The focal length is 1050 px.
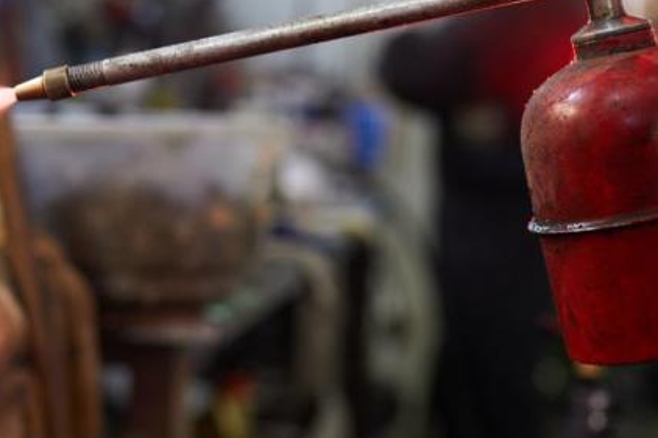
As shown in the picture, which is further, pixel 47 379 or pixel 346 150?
pixel 346 150

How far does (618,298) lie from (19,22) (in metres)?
2.07

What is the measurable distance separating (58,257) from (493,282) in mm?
1596

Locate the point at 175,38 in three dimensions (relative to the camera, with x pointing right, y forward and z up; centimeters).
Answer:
(-56, 388, 66)

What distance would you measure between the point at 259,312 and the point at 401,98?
93 cm

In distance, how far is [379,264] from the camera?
191 inches

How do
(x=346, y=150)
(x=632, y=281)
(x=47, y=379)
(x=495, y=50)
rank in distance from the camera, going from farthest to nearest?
1. (x=346, y=150)
2. (x=495, y=50)
3. (x=47, y=379)
4. (x=632, y=281)

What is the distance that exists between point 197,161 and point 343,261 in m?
1.58

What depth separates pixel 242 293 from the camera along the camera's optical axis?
248cm

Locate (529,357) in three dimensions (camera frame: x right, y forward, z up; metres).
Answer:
(0.57, 2.99, -0.39)

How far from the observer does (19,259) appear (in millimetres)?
1477

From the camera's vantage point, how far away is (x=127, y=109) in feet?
8.91

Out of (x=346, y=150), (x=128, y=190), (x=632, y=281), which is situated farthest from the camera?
(x=346, y=150)

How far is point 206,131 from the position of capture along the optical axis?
6.81ft

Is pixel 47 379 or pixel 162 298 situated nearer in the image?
pixel 47 379

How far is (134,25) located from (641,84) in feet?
9.31

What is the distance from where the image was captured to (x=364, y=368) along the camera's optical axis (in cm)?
390

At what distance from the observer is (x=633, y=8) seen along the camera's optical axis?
189 cm

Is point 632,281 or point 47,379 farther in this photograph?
point 47,379

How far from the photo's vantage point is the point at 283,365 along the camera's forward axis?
12.8 feet

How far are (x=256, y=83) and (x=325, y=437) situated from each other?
178 cm

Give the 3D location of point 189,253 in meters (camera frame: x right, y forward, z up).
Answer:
(-0.26, 2.08, -0.06)

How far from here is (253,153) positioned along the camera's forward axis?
7.20ft
